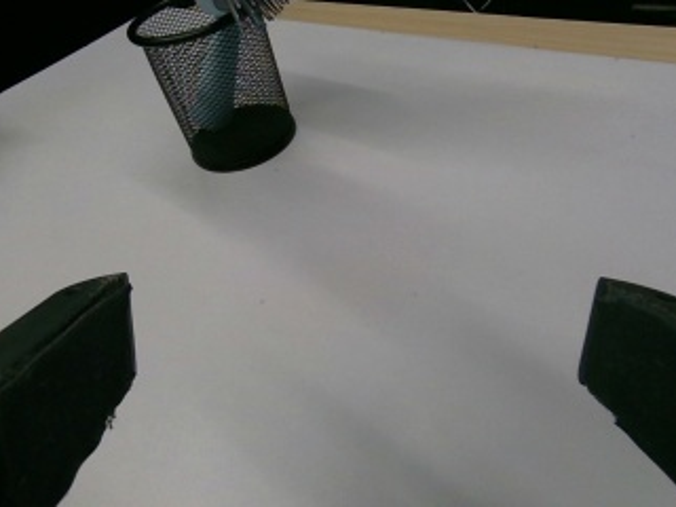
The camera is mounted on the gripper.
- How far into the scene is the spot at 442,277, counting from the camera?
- about 22.9 centimetres
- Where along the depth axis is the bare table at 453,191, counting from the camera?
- about 26.9 centimetres
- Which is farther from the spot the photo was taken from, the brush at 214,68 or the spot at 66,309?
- the brush at 214,68
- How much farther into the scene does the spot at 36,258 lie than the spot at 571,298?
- about 9.4 centimetres
